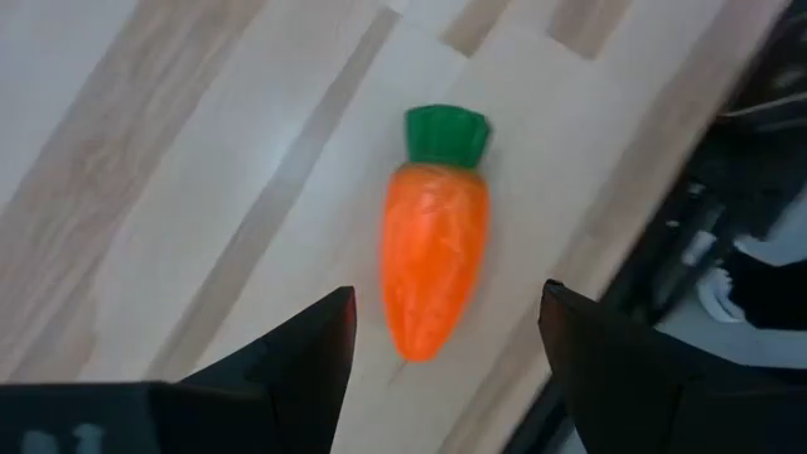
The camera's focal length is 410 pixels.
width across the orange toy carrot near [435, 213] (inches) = 1.4
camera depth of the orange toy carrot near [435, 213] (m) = 0.135
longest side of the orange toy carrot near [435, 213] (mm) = 90
